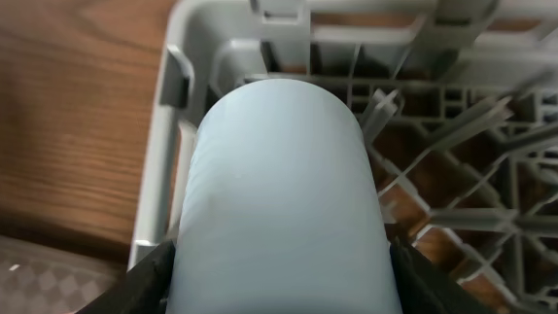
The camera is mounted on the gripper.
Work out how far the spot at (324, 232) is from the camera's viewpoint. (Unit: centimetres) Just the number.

7.6

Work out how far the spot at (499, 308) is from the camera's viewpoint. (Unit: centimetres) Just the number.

20.2

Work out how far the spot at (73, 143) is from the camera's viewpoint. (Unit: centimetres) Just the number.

26.4

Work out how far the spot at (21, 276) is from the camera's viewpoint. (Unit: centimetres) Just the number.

24.3

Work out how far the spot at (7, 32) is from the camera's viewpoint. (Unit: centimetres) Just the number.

29.1

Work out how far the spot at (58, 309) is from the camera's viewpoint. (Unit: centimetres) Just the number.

23.6

